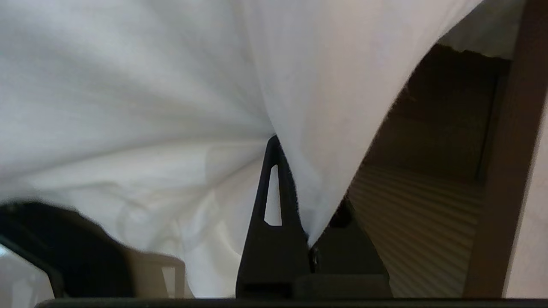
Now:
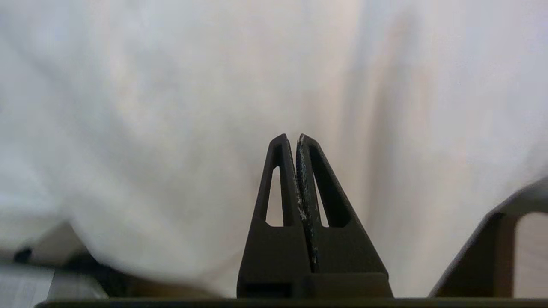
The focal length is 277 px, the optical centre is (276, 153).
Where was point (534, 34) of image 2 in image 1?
out of view
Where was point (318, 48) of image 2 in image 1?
out of view
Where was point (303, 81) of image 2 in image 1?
out of view
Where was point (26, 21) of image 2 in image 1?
out of view
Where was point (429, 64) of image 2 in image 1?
out of view
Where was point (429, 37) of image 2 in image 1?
out of view
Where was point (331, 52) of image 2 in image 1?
out of view
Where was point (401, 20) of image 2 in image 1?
out of view
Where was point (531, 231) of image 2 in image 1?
out of view
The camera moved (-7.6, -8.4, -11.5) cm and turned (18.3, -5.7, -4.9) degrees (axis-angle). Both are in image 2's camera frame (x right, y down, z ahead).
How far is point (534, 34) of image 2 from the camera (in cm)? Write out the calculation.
Same point in image 1: out of view, so can't triangulate
Depth by eye: about 14.2 cm
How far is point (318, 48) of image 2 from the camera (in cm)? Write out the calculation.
Same point in image 1: out of view, so can't triangulate
Depth by eye: about 14.4 cm
